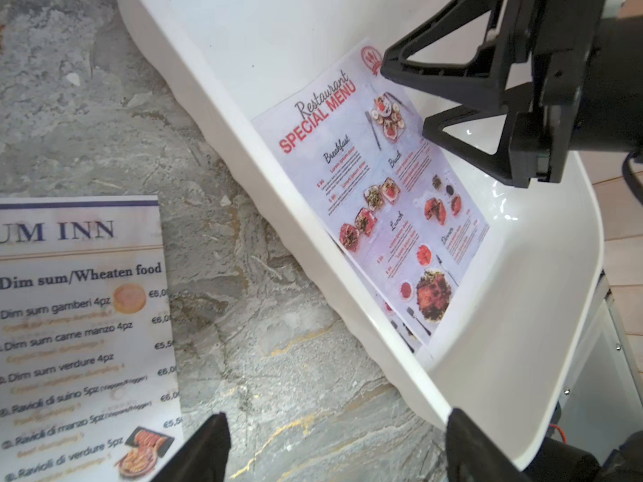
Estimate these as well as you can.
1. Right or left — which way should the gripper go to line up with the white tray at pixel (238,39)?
Left.
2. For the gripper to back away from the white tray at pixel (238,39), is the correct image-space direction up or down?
Down.
